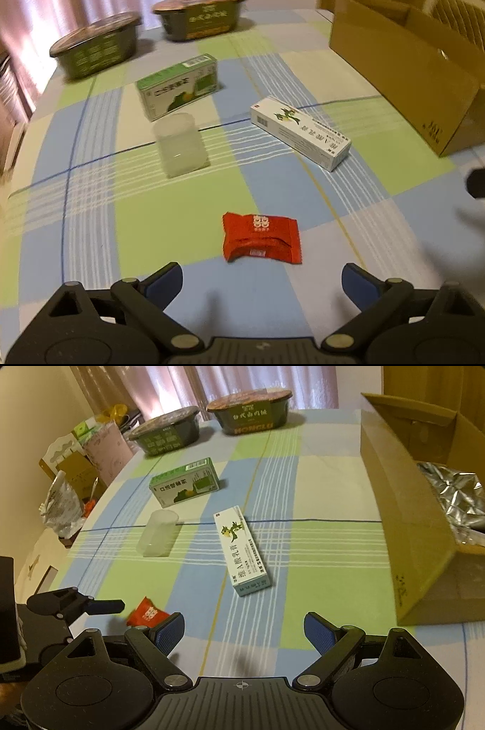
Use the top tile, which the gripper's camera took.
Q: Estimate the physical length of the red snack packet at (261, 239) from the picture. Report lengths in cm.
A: 6.9 centimetres.
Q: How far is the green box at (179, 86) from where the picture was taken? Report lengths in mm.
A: 322 millimetres.
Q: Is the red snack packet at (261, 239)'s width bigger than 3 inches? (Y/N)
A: N.
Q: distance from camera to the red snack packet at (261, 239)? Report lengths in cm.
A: 22.6 centimetres.
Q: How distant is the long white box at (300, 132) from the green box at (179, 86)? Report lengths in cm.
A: 17.7 centimetres.
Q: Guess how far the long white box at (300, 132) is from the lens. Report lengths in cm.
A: 29.0 centimetres.
